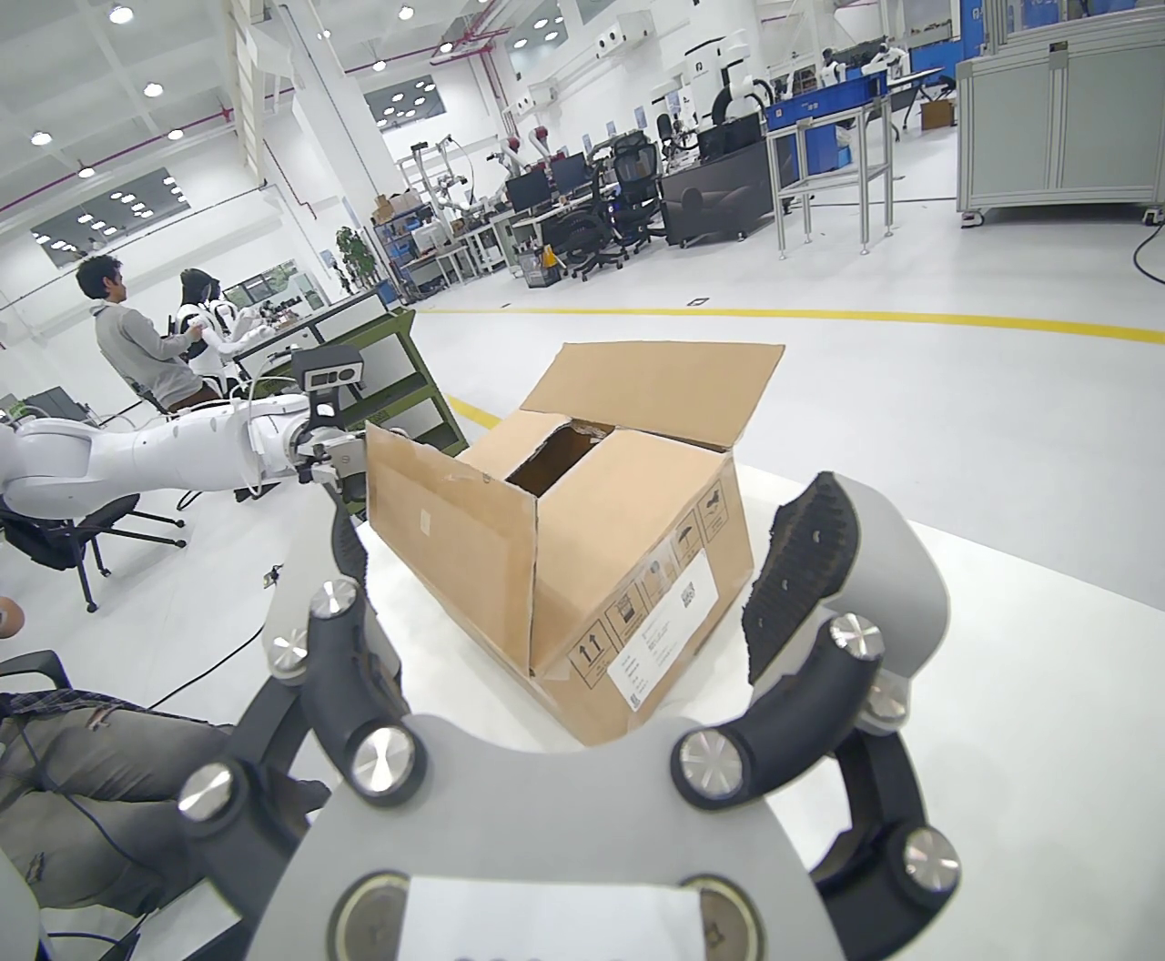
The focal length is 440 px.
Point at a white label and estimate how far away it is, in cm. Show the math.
Pixel: (653, 649)
Edges: (620, 692), (711, 570)
Span in the image = √((711 − 620)² + (692 − 570)²) = 152 px
True span ≈ 12.6 cm
Distance from the camera = focal length × true span ÷ span in the image = 440 × 12.6 ÷ 152 = 36.5 cm
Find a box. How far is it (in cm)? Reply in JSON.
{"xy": [584, 541], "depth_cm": 34.3}
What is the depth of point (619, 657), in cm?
32.7
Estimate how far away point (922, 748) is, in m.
0.28
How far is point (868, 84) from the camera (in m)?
2.32
